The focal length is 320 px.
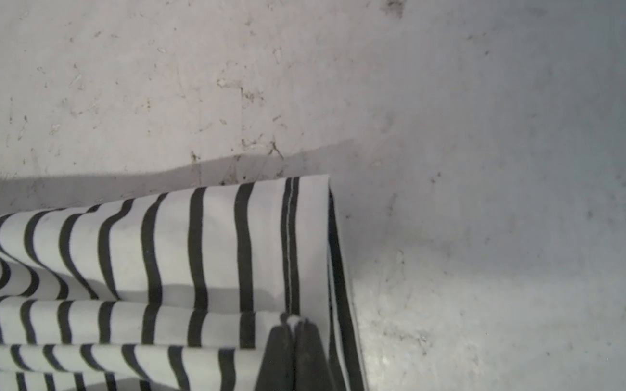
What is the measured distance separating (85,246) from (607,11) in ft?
0.656

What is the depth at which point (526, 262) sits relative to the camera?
0.387 ft

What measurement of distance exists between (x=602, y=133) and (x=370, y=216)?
0.077 metres

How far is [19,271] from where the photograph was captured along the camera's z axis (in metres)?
0.144

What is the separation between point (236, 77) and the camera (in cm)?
12.3

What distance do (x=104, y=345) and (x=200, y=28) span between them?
12.5 cm

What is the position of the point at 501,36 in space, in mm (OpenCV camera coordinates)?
(62, -50, 107)

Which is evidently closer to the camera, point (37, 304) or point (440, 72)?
point (440, 72)

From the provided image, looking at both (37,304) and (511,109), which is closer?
(511,109)

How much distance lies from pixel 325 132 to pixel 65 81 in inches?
4.77

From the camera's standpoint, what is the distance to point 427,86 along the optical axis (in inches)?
4.45

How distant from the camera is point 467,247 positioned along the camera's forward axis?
0.120 meters

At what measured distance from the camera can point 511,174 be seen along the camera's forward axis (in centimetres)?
11.4

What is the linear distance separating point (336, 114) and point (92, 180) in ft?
0.373

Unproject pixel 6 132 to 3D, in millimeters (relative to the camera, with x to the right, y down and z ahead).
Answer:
(-149, -29, 145)

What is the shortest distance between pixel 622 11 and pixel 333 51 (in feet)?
0.292

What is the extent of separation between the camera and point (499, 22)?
0.349 feet

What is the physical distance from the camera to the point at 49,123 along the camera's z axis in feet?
0.461

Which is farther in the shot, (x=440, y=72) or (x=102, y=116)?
(x=102, y=116)

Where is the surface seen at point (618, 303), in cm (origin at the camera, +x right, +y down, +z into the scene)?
(9.8, 3.2, 11.6)

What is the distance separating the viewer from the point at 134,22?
0.126 meters
